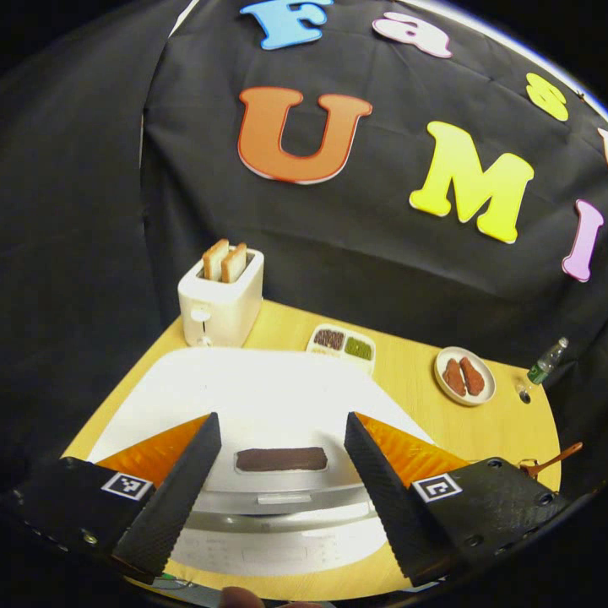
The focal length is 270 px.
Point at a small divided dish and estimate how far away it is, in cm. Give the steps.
Pixel: (338, 343)
Opposite edges: (311, 334), (375, 357)
Size in pixels = sqrt((375 - 311)**2 + (357 - 334)**2) = 68 px
Physical size ~ 16.0 cm
Distance = focal length * physical size / size in pixels = 270 * 16.0 / 68 = 63.5 cm
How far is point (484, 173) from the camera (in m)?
0.472
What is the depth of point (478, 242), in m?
0.589
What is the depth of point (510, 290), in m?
0.623
